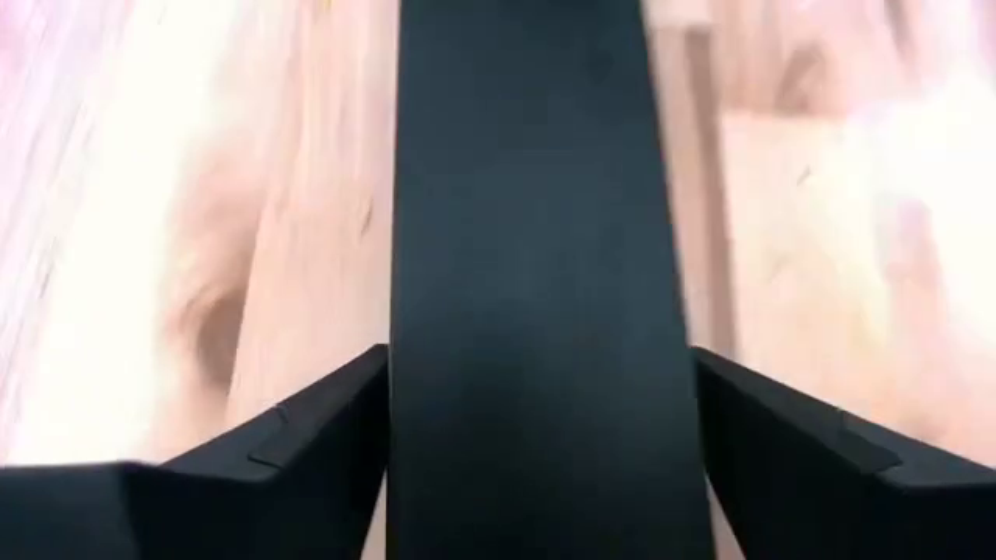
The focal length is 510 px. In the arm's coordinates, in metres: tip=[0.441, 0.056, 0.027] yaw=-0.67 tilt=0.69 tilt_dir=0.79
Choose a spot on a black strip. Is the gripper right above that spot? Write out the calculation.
Black strip: pixel (548, 469)
Where the gripper would land: (548, 373)
Gap right in the image ≈ -0.005 m
Gap up in the image ≈ -0.019 m
Image right, in the arm's axes = (cos(yaw), sin(yaw)) = (cos(-0.67), sin(-0.67)) = (0.784, -0.621)
Image up, in the arm's axes = (-sin(yaw), cos(yaw)) = (0.621, 0.784)
Move = gap right · image right + gap up · image up = -0.005 · (0.784, -0.621) + (-0.019) · (0.621, 0.784) = (-0.016, -0.012) m
New position = tip + move = (0.441, 0.056) + (-0.016, -0.012) = (0.425, 0.044) m
Length of the move = √((-0.016)² + (-0.012)²) = 0.02000 m
Lined up (within 0.02 m)? 0.02000 ≥ 0.02, so no
